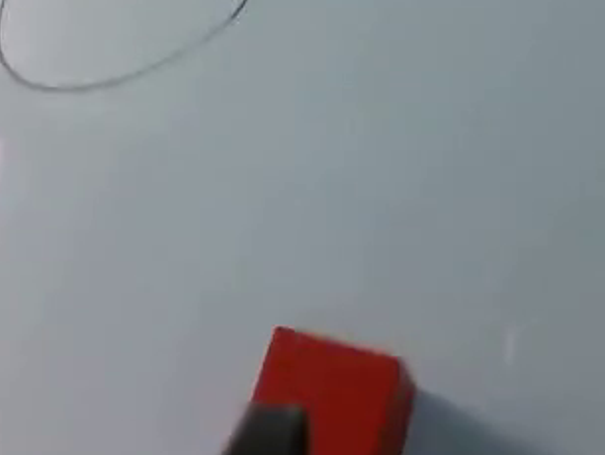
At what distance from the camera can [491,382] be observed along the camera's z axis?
47.5 cm

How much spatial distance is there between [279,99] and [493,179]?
106mm

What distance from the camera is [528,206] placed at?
19.76 inches

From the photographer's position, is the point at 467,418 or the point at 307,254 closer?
the point at 467,418

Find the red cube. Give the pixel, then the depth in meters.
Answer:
(343, 412), 0.430 meters

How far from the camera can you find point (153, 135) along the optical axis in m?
0.555

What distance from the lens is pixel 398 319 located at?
1.620 ft

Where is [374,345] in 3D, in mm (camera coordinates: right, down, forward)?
(29, 48, 492)

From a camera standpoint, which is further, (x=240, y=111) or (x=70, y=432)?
(x=240, y=111)

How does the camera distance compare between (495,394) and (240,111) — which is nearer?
(495,394)

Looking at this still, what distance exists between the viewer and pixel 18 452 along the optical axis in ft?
1.666

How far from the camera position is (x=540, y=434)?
1.521 feet

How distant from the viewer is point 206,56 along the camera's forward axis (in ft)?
1.860

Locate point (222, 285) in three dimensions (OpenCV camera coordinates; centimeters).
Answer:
(-3.4, 2.5, 51.7)

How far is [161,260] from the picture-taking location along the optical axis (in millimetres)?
528

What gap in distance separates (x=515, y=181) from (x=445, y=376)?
90mm

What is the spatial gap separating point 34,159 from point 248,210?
0.109 metres

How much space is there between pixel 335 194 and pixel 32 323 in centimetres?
14.2
